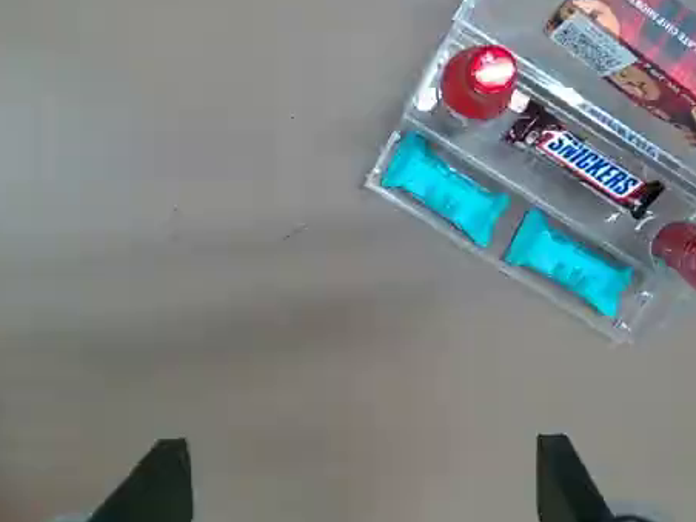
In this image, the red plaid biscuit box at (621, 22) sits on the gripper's right.
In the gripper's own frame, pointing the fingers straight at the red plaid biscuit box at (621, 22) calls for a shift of 14 centimeters right and 16 centimeters up.
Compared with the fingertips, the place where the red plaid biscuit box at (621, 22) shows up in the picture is higher.
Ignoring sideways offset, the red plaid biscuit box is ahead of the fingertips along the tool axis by 22 centimeters.
